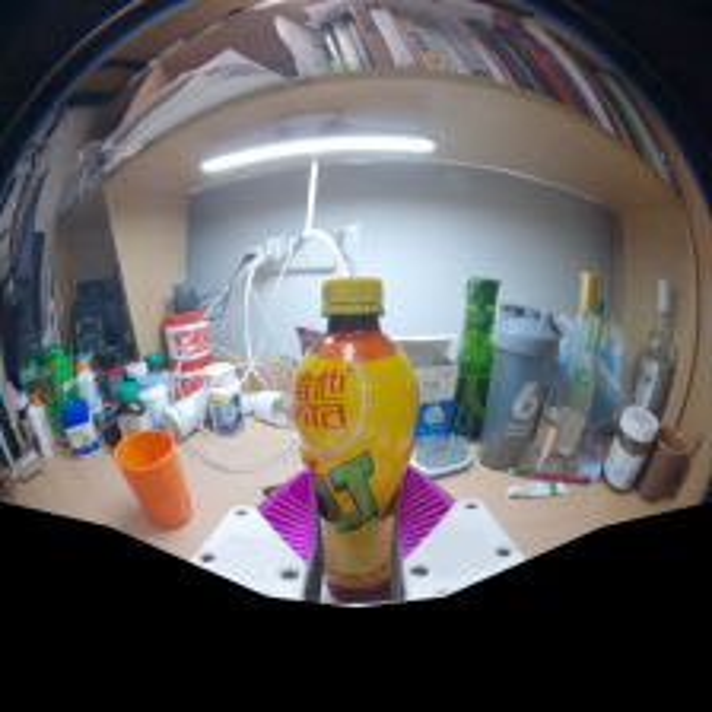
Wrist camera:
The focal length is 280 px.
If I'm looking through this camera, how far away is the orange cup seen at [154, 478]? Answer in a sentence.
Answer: The depth of the orange cup seen at [154, 478] is 0.180 m.
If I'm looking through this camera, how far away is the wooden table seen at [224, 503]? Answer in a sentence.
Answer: The depth of the wooden table seen at [224, 503] is 0.261 m.
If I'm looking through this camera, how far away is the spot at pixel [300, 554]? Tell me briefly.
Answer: The depth of the spot at pixel [300, 554] is 0.069 m.
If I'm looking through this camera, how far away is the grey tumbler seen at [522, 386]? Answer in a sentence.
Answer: The depth of the grey tumbler seen at [522, 386] is 0.282 m.
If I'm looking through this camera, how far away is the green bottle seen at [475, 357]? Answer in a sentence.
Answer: The depth of the green bottle seen at [475, 357] is 0.381 m.
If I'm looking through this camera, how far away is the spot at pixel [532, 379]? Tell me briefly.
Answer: The depth of the spot at pixel [532, 379] is 0.276 m.
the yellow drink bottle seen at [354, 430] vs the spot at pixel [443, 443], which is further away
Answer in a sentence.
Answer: Checking the yellow drink bottle seen at [354, 430] against the spot at pixel [443, 443], the farther from the camera turns out to be the spot at pixel [443, 443].
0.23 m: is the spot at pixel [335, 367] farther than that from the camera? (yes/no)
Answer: No.
